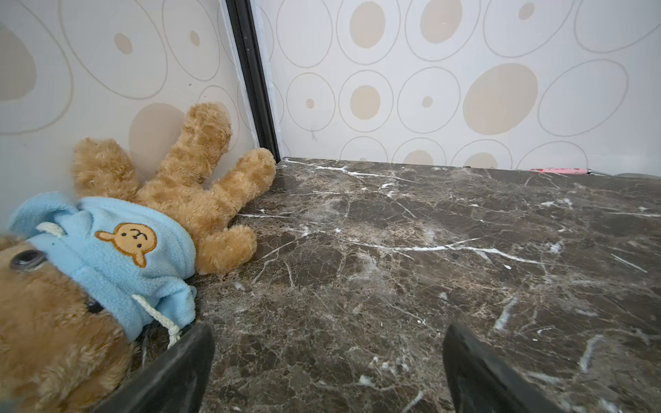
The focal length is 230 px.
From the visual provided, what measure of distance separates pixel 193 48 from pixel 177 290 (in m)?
0.325

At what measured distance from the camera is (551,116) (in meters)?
0.378

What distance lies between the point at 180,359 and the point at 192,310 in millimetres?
168

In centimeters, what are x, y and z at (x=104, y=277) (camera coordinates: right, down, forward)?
(-16.2, 4.9, 16.8)

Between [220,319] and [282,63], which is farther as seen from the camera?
[282,63]

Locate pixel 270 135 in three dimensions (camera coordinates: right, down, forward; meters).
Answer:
(-0.123, -0.144, 0.499)

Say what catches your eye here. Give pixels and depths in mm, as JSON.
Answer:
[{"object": "brown teddy bear", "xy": [107, 250], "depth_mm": 172}]

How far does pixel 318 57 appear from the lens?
0.422m

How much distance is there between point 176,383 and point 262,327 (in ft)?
0.480

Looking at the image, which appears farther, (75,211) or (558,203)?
(558,203)

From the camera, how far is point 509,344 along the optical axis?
0.604ft

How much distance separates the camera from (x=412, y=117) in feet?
1.421

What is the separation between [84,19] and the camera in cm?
22.2

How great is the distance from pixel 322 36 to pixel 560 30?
0.351 metres

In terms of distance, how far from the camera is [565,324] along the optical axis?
0.193 metres

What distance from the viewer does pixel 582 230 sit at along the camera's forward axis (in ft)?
0.900

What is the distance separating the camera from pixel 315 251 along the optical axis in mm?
279

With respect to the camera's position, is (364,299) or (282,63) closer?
(364,299)
